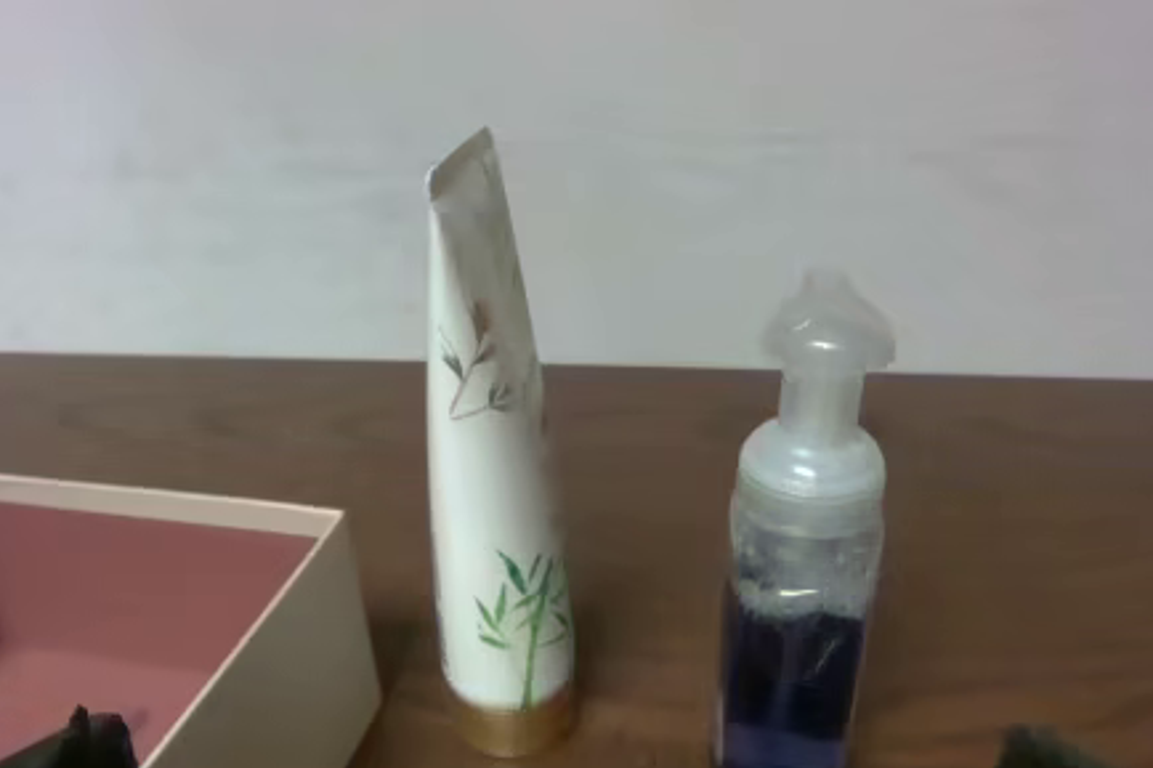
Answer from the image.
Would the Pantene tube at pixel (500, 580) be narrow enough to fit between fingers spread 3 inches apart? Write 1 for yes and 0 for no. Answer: 1
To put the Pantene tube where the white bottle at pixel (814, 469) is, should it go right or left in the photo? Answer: Right
